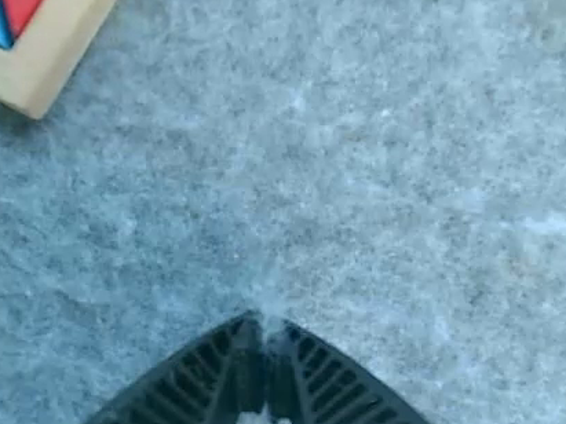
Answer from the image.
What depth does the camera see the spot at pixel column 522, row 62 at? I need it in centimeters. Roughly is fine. 14 cm
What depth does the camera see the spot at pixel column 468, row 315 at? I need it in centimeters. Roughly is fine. 14 cm
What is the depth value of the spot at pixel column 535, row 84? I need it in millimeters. 142 mm
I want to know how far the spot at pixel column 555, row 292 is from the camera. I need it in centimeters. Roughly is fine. 14 cm
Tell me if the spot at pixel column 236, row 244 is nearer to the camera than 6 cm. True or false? False
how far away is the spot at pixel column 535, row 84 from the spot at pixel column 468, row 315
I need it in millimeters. 56 mm
